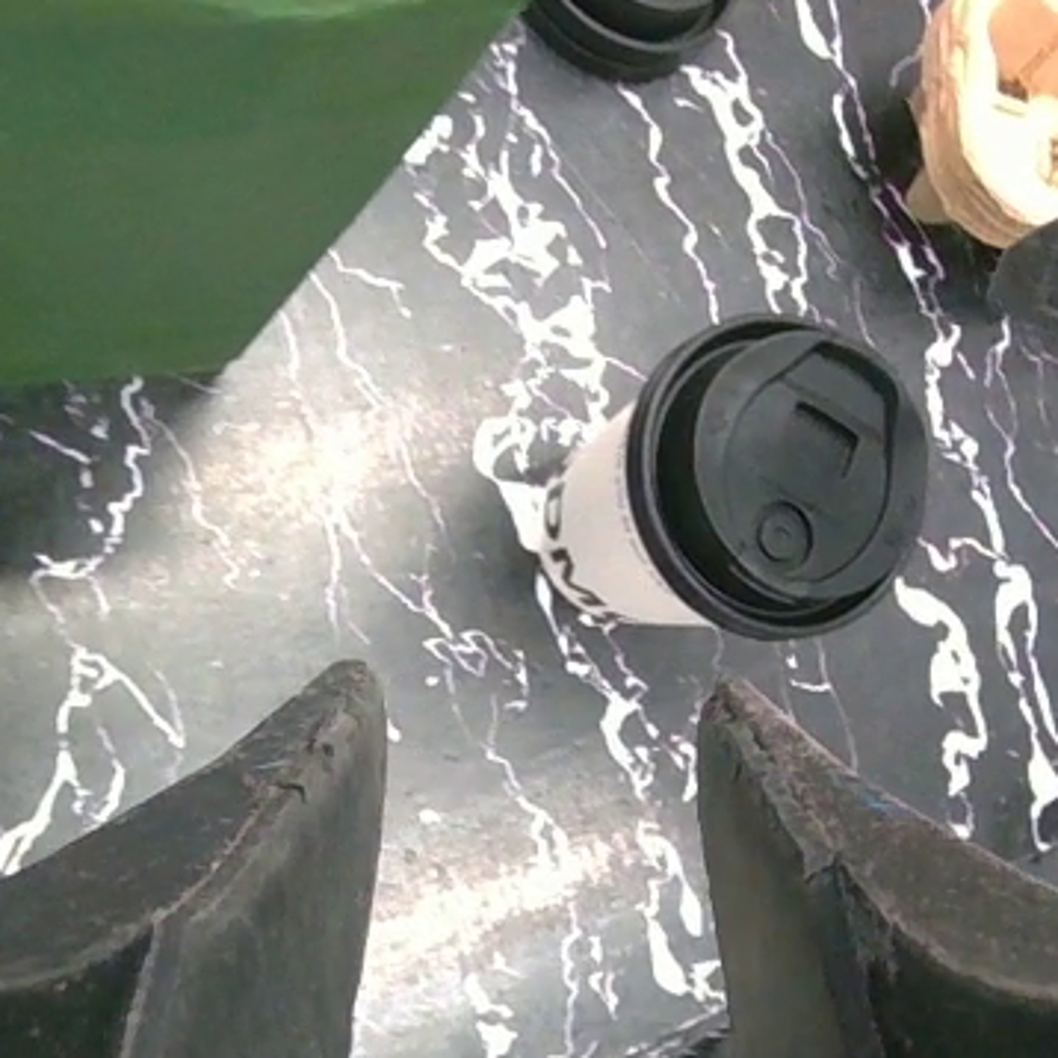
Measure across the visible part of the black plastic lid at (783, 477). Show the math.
Actual size ≈ 8.0 cm
Edge pixels: (633, 477), (923, 477)
Apparent size = 923 − 633 = 290 px
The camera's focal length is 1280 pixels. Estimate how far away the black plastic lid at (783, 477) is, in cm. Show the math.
Distance from the camera = focal length × actual size ÷ apparent size = 1280 × 8.0 ÷ 290 = 35.3 cm
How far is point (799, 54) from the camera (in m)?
0.508
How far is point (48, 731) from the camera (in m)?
0.368
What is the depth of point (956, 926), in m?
0.075
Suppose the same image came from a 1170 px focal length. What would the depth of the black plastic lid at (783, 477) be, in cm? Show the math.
Distance from the camera = focal length × actual size ÷ apparent size = 1170 × 8.0 ÷ 290 = 32.3 cm
